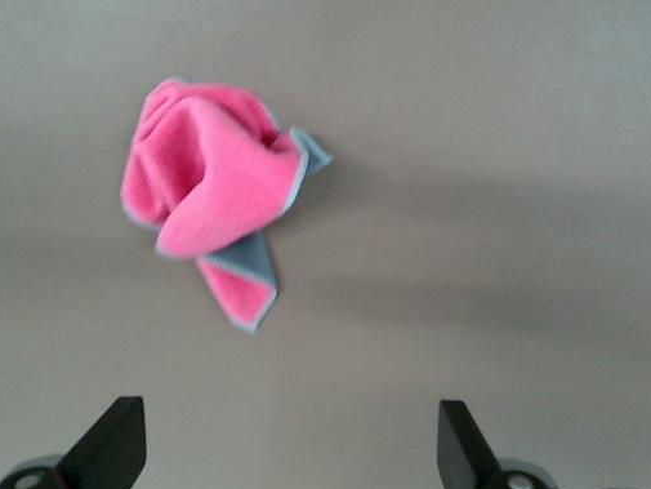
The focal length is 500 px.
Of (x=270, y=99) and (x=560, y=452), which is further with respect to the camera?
(x=560, y=452)

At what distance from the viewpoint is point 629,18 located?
348 millimetres

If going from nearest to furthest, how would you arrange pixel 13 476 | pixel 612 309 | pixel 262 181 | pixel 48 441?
pixel 13 476
pixel 262 181
pixel 612 309
pixel 48 441

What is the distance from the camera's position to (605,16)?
1.139 feet

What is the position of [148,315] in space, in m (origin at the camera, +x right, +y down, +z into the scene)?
(-0.149, 0.059, 0.422)

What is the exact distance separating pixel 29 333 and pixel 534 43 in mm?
467

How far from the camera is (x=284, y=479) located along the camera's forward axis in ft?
1.549

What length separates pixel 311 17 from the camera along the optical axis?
0.349 m

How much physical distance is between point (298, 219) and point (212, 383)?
168mm

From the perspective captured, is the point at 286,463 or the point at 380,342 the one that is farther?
the point at 286,463

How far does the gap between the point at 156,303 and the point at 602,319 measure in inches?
14.82

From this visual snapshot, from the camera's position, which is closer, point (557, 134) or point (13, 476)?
point (13, 476)

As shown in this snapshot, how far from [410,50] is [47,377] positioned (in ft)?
1.339

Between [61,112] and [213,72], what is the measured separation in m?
0.120

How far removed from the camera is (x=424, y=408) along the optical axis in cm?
44.8

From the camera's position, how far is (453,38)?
0.352 metres

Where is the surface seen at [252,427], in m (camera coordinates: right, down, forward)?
(-0.066, 0.165, 0.456)

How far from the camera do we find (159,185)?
0.355 meters

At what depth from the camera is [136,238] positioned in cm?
40.1

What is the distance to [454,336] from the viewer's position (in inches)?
16.77

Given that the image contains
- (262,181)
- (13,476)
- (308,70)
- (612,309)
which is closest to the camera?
(13,476)

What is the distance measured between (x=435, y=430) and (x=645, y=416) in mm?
190

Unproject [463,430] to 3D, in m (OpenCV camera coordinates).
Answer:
(0.035, 0.048, 0.129)
